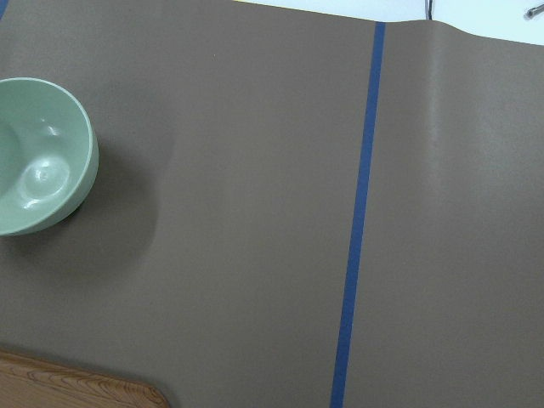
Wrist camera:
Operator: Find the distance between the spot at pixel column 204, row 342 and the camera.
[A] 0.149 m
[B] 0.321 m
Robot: B
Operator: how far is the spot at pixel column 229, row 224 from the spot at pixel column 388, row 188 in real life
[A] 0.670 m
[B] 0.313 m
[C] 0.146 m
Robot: C
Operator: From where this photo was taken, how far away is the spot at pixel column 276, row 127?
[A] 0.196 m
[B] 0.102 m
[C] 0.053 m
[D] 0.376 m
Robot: D
